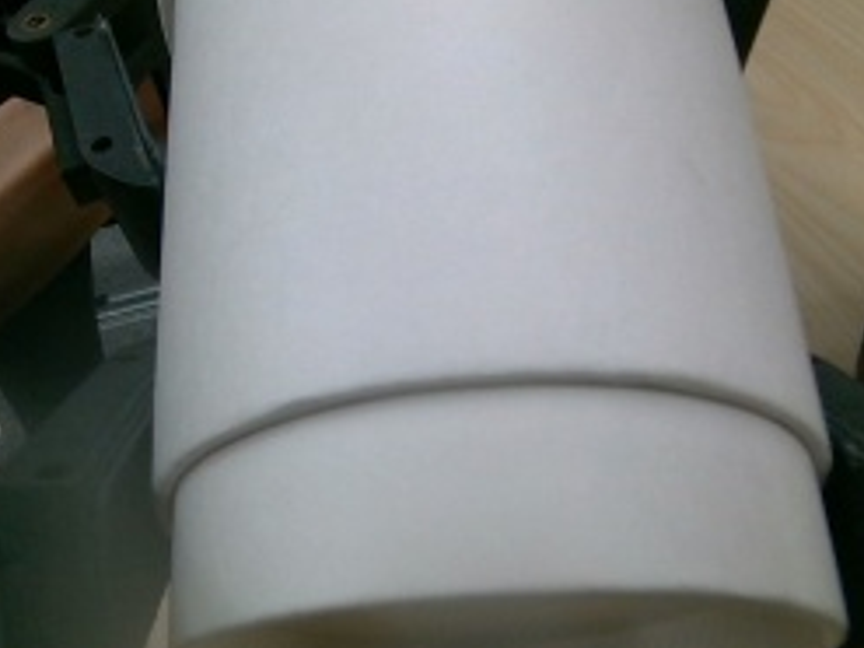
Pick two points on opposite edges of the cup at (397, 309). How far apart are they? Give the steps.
True size: about 5.7 cm
Opposite edges: (162, 309), (795, 309)
Size in pixels = 795 - 162 = 633 px
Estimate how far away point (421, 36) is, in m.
0.062
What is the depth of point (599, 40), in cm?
6.5
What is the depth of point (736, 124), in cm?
7.2
